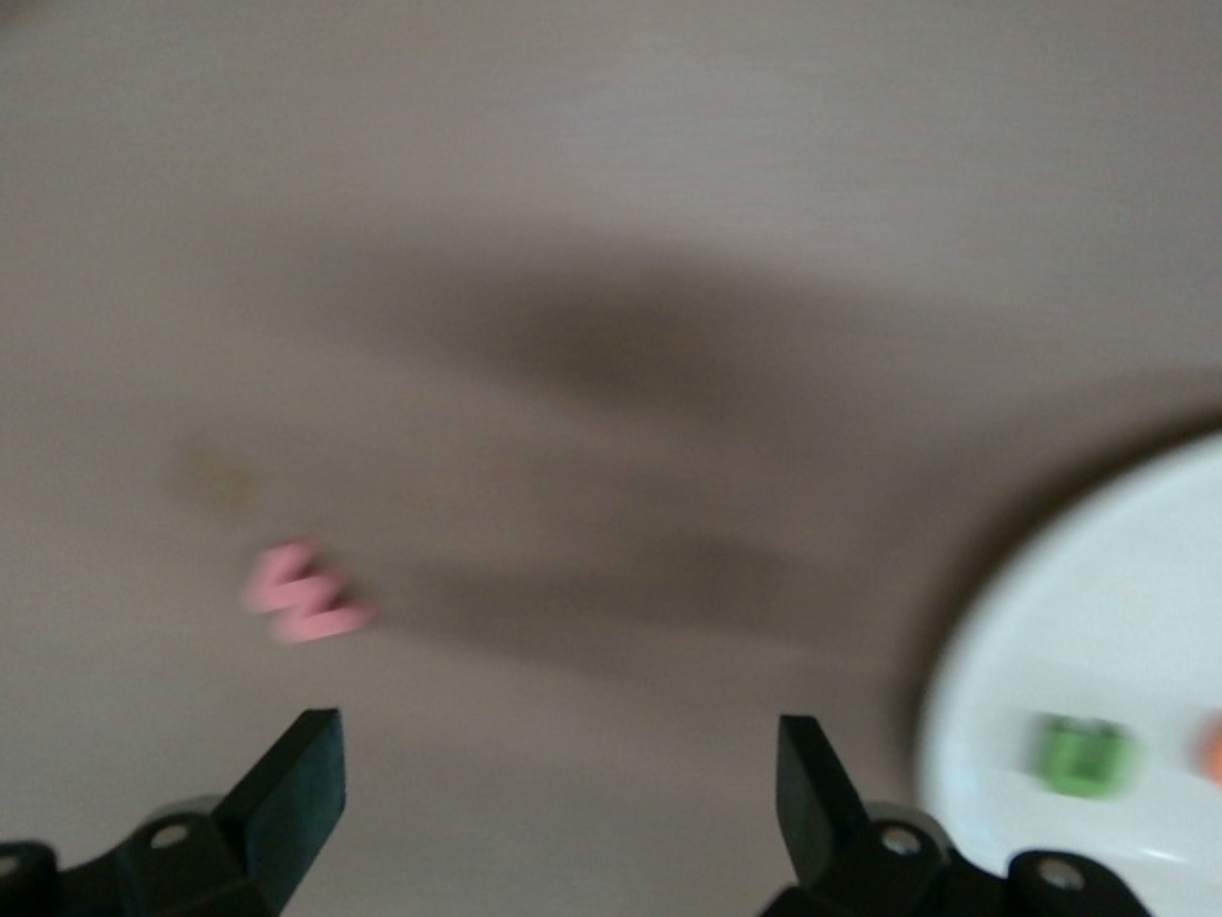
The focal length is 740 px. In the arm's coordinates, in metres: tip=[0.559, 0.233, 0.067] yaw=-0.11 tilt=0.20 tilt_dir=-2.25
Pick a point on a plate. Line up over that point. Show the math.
Plate: at (1087, 631)
Where the gripper would land: (603, 587)
Gap right in the image ≈ 0.144 m
Gap up in the image ≈ -0.006 m
Image right, in the arm's axes = (cos(yaw), sin(yaw)) = (cos(-0.11), sin(-0.11)) = (0.994, -0.110)
Image up, in the arm's axes = (-sin(yaw), cos(yaw)) = (0.110, 0.994)
Move = gap right × image right + gap up × image up = 0.144 × (0.994, -0.110) + (-0.006) × (0.110, 0.994) = (0.142, -0.022) m
New position = tip + move = (0.559, 0.233) + (0.142, -0.022) = (0.701, 0.211) m
Distance to move = √(0.142² + (-0.022)²) = 0.144 m
Lined up already (within 0.02 m)? 0.144 ≥ 0.02, so no
